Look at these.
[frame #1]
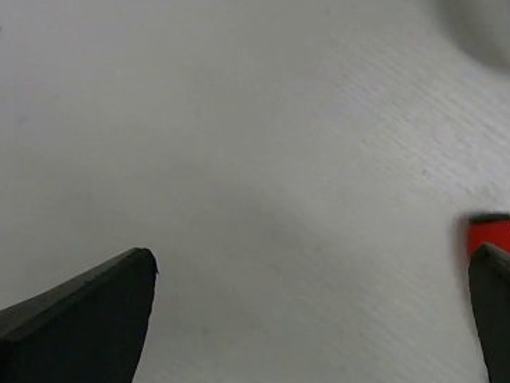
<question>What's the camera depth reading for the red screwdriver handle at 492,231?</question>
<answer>24.1 cm.</answer>
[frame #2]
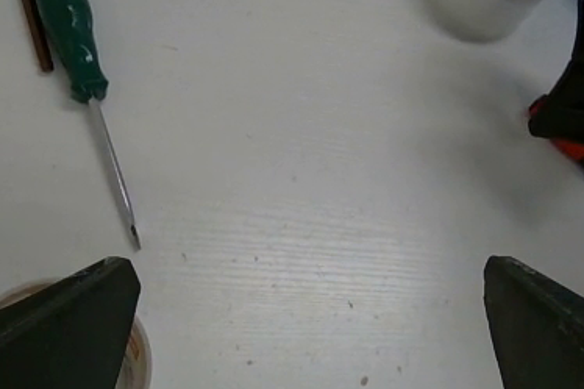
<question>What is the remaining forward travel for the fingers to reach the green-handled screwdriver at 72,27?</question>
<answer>23.4 cm.</answer>
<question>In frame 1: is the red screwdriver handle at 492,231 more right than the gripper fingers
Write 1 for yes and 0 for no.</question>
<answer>1</answer>
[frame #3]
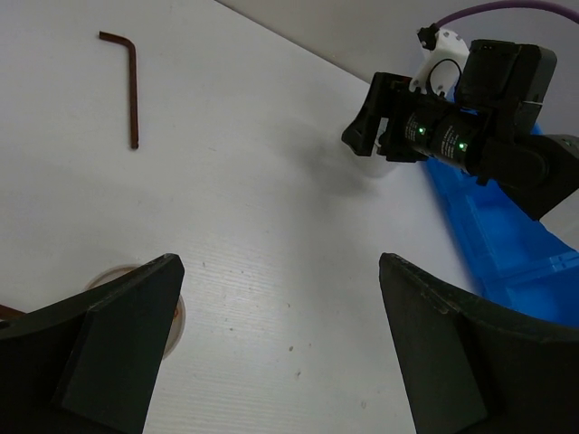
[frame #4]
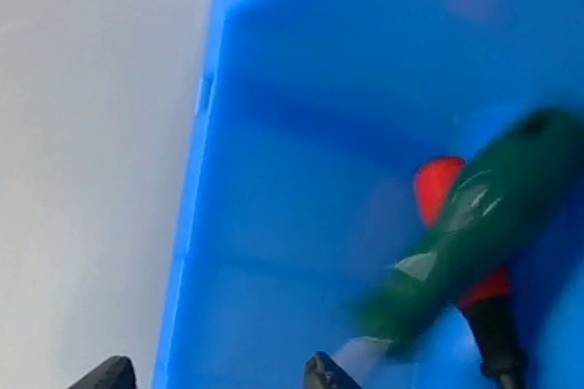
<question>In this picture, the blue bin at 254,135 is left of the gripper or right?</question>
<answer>Right.</answer>
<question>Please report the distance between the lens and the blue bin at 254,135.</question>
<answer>20.7 cm.</answer>
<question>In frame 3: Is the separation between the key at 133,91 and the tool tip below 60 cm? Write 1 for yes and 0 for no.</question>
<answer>1</answer>
